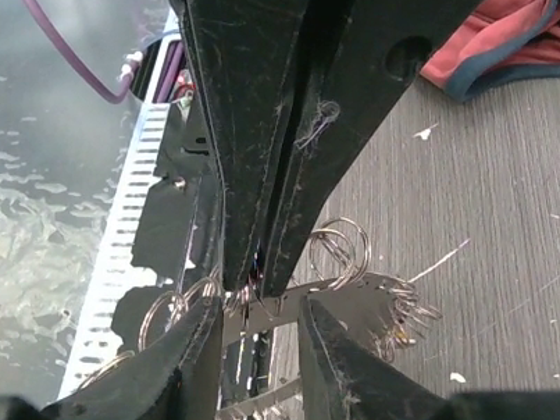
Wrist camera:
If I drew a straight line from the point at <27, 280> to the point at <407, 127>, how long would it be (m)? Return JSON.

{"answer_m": 0.311}

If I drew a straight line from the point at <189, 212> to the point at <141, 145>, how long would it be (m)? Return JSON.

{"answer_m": 0.084}

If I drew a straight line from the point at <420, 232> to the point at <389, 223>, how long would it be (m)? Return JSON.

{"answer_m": 0.022}

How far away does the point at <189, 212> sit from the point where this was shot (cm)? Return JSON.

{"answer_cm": 41.0}

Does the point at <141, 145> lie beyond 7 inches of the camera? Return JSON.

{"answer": true}

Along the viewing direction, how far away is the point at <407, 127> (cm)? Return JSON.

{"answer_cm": 43.3}

